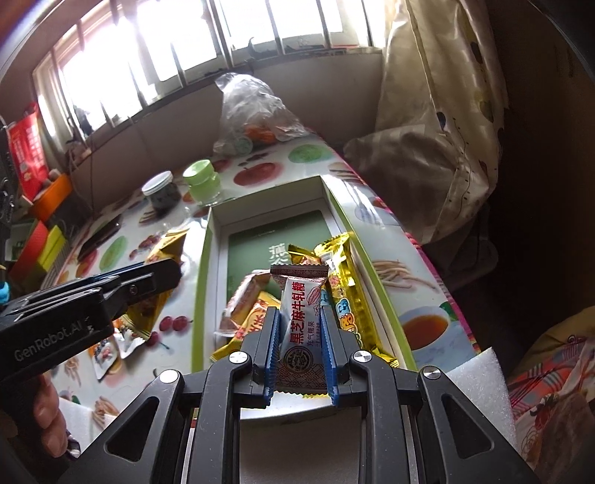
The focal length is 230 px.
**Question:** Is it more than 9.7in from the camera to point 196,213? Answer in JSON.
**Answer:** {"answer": true}

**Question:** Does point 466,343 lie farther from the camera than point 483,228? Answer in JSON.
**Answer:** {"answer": false}

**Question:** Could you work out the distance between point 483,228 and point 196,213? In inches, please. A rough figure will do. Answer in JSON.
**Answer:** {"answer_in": 28}

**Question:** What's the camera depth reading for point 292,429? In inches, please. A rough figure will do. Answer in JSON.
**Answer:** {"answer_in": 5}

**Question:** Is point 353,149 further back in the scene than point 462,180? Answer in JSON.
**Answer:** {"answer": true}

